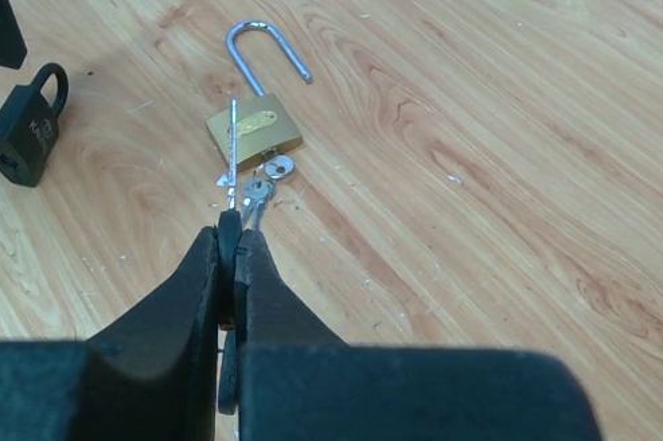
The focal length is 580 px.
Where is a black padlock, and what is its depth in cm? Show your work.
Position in the image: (19, 132)
Edges: (3, 174), (49, 63)
Size in the image = sqrt((49 - 3)^2 + (174 - 63)^2) = 120 px
True size: about 8.6 cm
Depth = focal length * true size / size in the image = 580 * 8.6 / 120 = 41.6 cm
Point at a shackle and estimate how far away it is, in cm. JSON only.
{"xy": [253, 24], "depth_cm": 48.1}
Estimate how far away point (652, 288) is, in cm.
35.4
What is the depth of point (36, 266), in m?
0.381
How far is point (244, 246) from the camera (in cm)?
12.8
